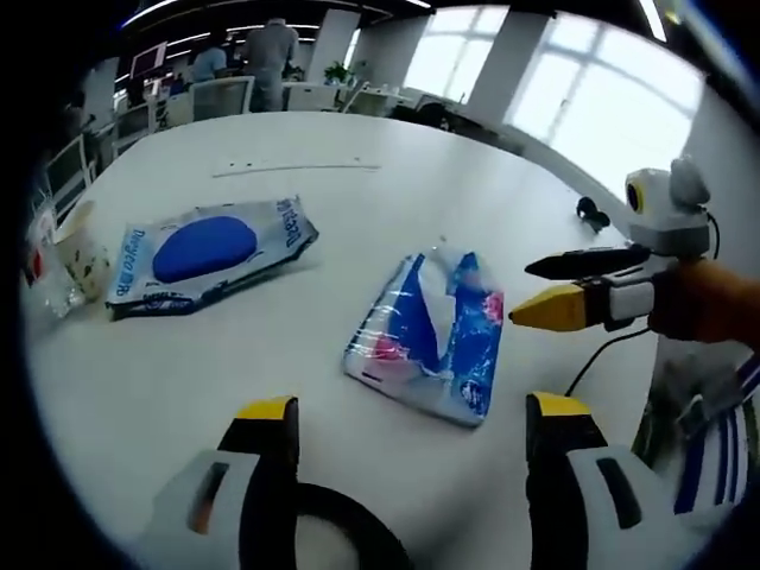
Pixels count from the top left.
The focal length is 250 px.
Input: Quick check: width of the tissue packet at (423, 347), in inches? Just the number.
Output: 4.2
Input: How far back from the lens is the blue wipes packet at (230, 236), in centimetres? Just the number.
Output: 18.8
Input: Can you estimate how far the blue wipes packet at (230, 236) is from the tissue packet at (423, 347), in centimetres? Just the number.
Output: 19.5
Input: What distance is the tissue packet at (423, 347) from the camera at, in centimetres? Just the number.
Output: 14.7
